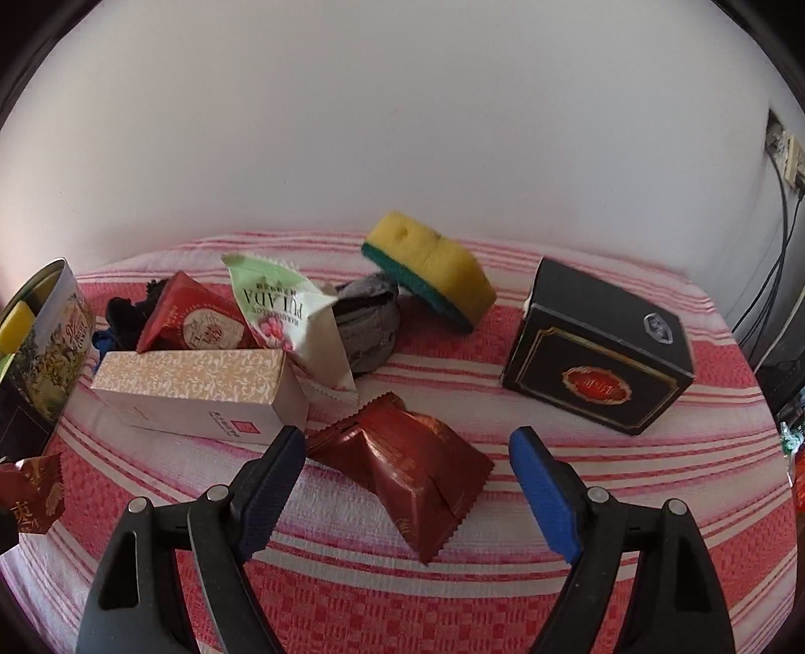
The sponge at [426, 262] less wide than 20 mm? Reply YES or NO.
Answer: NO.
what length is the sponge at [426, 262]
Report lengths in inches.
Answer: 3.2 in.
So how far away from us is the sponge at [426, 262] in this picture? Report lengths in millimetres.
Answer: 148 mm.
